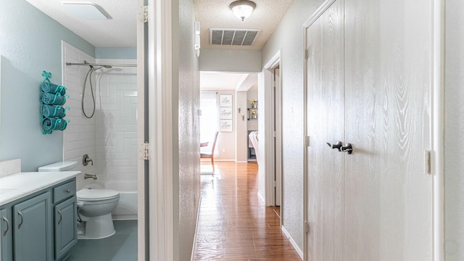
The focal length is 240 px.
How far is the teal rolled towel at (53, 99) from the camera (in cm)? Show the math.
Edge pixels: (40, 97), (65, 101)
Physical size ≈ 26.4 cm
Size in the image = √((65 - 40)² + (101 - 97)²) = 25 px
Depth = focal length × physical size / size in the image = 240 × 26.4 / 25 = 253.4 cm
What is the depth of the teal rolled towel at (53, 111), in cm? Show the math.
Edge pixels: (40, 109), (65, 111)
Physical size ≈ 25.5 cm
Size in the image = √((65 - 40)² + (111 - 109)²) = 25 px
Depth = focal length × physical size / size in the image = 240 × 25.5 / 25 = 244.8 cm
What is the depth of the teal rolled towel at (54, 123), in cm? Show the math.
Edge pixels: (42, 123), (67, 124)
Physical size ≈ 26.2 cm
Size in the image = √((67 - 42)² + (124 - 123)²) = 25 px
Depth = focal length × physical size / size in the image = 240 × 26.2 / 25 = 251.5 cm
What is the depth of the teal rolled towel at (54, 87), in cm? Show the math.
Edge pixels: (40, 85), (66, 90)
Physical size ≈ 27.3 cm
Size in the image = √((66 - 40)² + (90 - 85)²) = 26 px
Depth = focal length × physical size / size in the image = 240 × 27.3 / 26 = 252.0 cm
